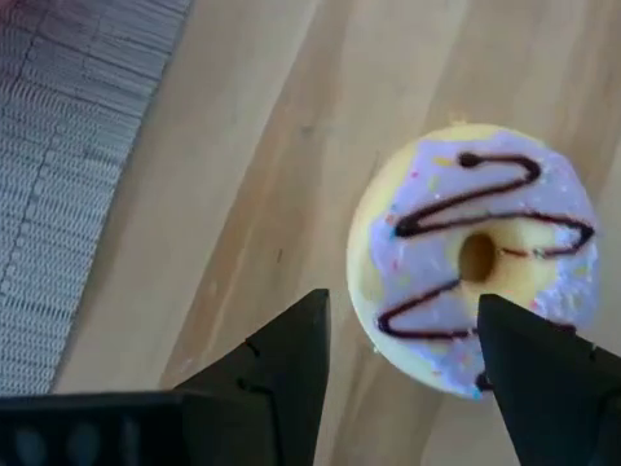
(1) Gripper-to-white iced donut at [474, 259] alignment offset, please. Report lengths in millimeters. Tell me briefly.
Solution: About 24 mm to the right and 1 mm up.
